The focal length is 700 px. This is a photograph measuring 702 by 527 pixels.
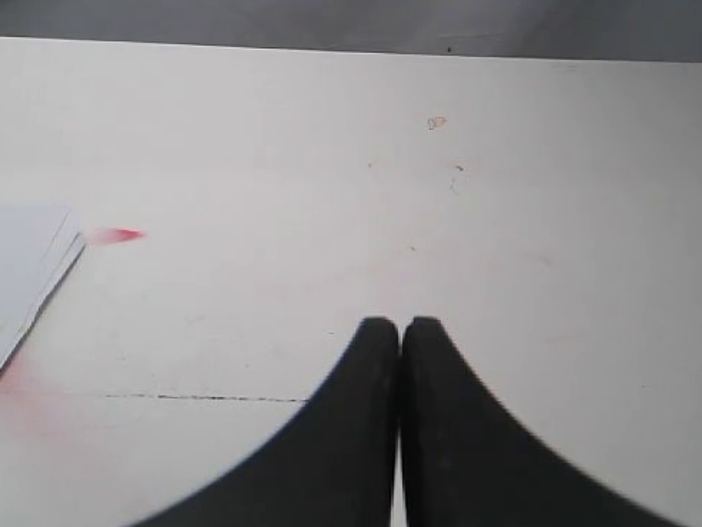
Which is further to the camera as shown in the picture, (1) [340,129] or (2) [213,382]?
(1) [340,129]

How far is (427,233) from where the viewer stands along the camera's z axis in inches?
16.84

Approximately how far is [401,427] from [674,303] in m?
0.33

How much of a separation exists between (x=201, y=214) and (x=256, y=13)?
513 mm

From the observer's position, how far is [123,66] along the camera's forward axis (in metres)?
0.60

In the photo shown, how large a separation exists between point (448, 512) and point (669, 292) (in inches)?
14.51

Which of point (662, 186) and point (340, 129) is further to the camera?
point (340, 129)

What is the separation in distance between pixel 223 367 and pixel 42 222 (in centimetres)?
16.4

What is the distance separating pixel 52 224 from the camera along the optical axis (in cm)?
42.8

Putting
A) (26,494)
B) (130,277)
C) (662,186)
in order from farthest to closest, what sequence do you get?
(662,186) > (130,277) > (26,494)

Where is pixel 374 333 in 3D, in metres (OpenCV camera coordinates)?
(0.004, 0.011, 0.111)

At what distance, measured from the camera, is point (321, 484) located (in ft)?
0.23

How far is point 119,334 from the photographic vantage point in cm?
36.4

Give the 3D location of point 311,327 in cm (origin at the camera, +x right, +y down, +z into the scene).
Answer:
(-2.0, 3.3, 36.8)

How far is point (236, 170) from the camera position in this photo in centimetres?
47.8

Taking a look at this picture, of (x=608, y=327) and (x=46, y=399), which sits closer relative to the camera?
(x=46, y=399)

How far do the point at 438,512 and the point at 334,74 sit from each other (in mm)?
560

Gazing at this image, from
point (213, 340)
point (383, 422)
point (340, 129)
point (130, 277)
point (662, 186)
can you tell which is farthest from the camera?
point (340, 129)

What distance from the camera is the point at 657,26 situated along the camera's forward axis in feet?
2.70

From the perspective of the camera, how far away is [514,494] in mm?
66

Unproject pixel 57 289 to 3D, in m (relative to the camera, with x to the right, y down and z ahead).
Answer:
(-0.156, 0.013, 0.389)

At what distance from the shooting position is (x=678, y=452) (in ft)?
1.02

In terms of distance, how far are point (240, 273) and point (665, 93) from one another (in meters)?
0.40
